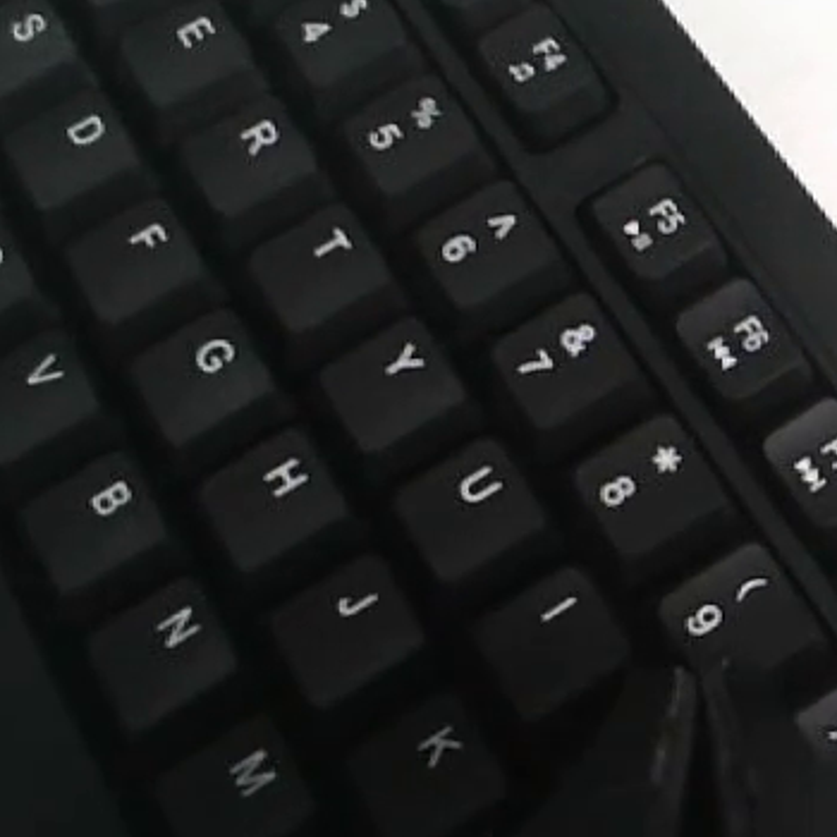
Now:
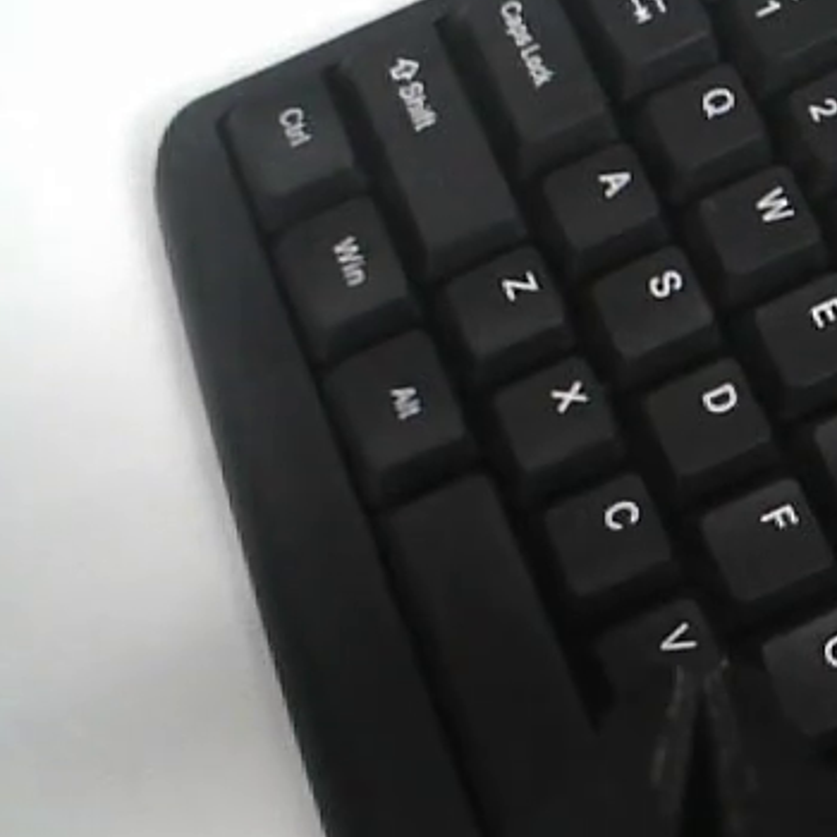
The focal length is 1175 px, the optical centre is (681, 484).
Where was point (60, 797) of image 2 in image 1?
out of view
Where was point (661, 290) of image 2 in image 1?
[22, 31]
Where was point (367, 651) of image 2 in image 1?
out of view
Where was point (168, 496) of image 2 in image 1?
out of view
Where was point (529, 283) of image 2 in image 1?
out of view
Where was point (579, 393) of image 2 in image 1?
out of view
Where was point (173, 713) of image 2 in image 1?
out of view
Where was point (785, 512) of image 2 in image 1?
[154, 230]
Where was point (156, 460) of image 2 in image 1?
out of view
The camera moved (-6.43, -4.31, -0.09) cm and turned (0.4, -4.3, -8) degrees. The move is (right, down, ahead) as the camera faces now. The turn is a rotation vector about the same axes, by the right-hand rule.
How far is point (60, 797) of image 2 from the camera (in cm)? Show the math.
In image 1: out of view, so can't triangulate
Estimated depth: about 17.2 cm
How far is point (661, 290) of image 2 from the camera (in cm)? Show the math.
In image 1: (22, 31)
Lens distortion: small
Without the rotation = (22, 31) rotated by (-0.4, 4.3, 8) degrees = (200, -21)
Shift in x = 200 - 661 = -461 px
Pixels from centre = 200 - 681 = -481 px
Depth = (focal length * move right - pixels from centre * move ahead) / shift = (1175 * (-6.43) - (-481) * (-0.09)) / (-461) = (-7555.25 - 43.29) / (-461) = -7598.54 / (-461) = 16.5 cm
